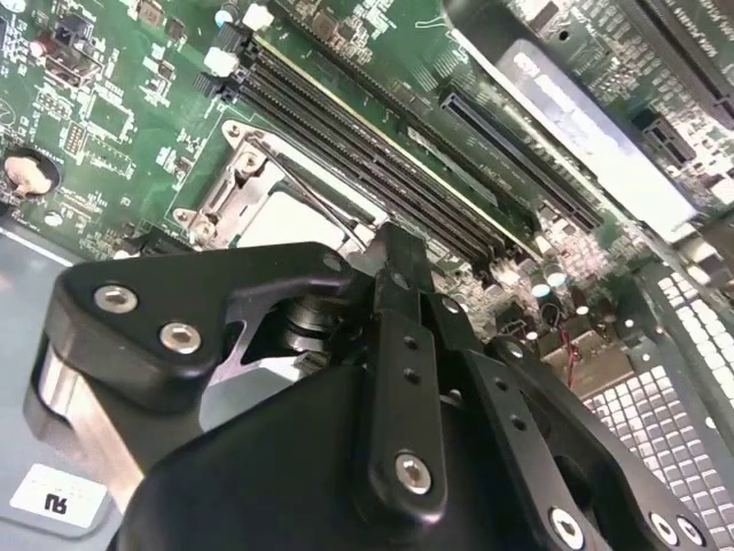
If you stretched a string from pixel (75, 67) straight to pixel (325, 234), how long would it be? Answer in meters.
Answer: 0.118
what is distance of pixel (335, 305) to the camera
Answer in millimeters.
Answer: 113
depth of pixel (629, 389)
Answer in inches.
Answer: 8.5
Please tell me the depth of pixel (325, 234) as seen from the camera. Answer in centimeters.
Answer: 21.6
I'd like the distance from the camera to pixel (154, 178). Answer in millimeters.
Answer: 212
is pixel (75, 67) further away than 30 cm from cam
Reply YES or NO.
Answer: NO.
